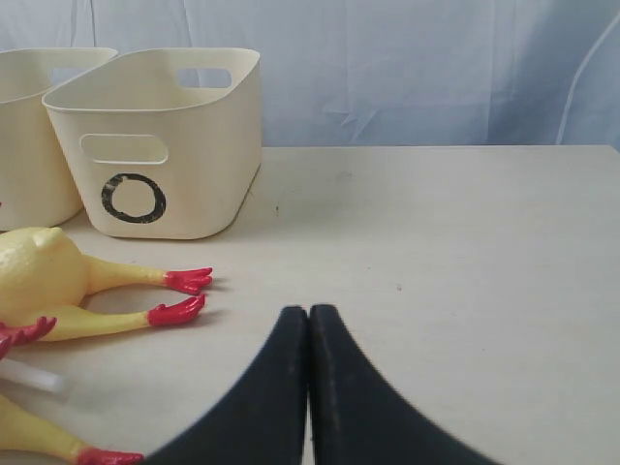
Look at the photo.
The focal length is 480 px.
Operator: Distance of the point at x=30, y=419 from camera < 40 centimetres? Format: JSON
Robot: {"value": true}
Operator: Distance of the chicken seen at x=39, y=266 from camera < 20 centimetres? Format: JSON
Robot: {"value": false}
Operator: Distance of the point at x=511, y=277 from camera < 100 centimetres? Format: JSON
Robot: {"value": true}
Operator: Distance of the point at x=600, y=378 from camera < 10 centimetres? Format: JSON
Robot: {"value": false}
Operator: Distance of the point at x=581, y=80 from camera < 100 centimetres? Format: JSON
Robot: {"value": true}
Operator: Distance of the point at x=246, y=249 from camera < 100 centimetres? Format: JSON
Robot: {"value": true}
